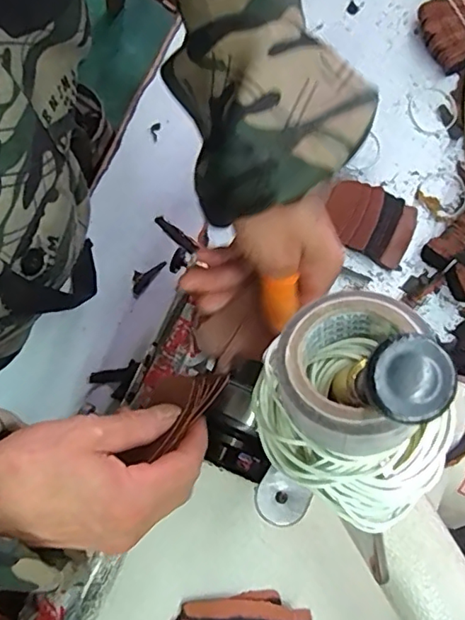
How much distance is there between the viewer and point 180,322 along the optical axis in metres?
0.37

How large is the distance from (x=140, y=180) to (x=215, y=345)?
0.812 feet

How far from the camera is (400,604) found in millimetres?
234

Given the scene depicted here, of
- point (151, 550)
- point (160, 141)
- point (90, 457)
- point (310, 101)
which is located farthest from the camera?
point (160, 141)

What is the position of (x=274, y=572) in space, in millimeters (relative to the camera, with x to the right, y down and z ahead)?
(27, 167, 331)

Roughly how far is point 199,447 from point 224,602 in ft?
0.35

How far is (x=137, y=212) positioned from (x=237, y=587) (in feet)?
1.15

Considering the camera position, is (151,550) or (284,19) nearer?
(284,19)

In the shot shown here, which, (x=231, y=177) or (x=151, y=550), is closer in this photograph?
(x=231, y=177)

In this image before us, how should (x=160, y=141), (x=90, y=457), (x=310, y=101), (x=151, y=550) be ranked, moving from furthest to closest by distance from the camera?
(x=160, y=141)
(x=151, y=550)
(x=310, y=101)
(x=90, y=457)

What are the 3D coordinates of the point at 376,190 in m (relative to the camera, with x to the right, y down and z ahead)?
(0.143, -0.116, 0.546)

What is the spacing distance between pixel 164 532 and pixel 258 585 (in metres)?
0.07

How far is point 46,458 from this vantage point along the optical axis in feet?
0.84

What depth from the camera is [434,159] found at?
0.56m

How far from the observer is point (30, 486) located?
0.25 meters

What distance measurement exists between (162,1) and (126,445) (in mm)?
1283

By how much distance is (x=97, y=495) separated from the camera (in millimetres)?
249

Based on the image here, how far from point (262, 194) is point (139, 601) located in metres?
0.25

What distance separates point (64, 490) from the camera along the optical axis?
249 mm

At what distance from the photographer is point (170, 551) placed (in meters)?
0.33

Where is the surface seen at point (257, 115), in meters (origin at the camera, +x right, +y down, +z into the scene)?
(0.013, -0.098, 0.282)

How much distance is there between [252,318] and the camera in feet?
1.14

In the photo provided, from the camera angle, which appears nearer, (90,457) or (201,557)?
(90,457)
